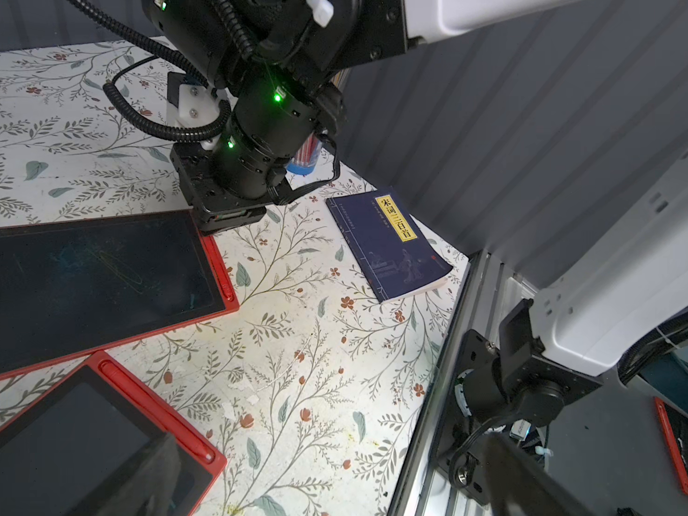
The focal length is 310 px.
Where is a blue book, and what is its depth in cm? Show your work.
Pixel: (388, 242)
Endpoints: (365, 192), (420, 292)
Size in pixels = √((420 - 365)² + (292 - 192)²) = 114 px
Real size ≈ 18.7 cm
Distance from the camera = focal length × real size / size in pixels = 310 × 18.7 / 114 = 50.9 cm
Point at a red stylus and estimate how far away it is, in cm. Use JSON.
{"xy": [222, 277], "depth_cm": 35.7}
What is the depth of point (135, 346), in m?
0.287
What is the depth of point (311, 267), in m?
0.417
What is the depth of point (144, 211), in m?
0.369
